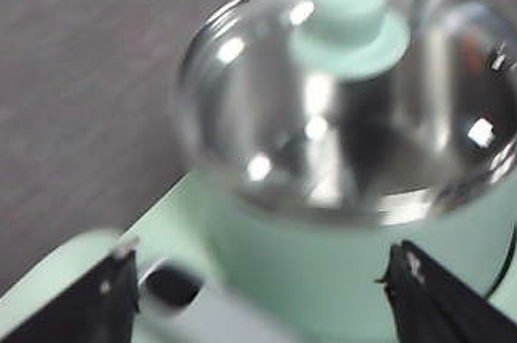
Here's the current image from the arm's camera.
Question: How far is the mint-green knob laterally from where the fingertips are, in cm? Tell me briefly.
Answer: Just about 3.5 cm right.

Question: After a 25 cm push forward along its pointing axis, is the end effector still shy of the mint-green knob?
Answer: nope

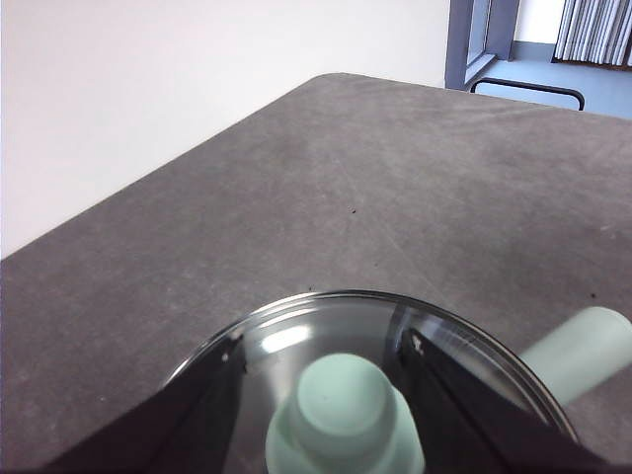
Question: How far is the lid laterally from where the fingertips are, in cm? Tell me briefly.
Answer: Just about 3.0 cm left.

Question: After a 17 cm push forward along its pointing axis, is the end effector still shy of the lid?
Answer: nope

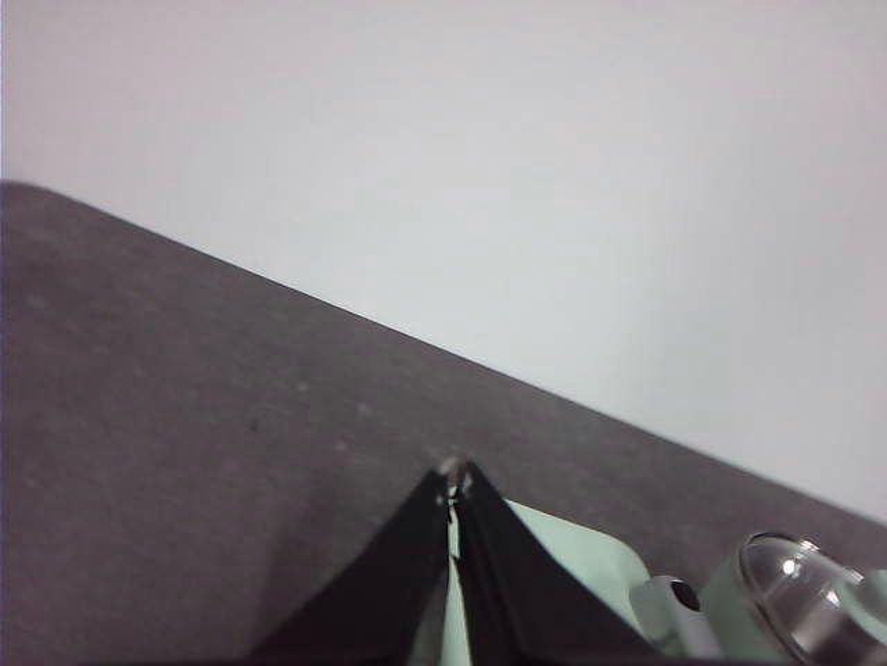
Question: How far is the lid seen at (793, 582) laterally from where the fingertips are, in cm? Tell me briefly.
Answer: Just about 24.8 cm right.

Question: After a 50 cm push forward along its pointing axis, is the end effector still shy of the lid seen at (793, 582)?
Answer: nope

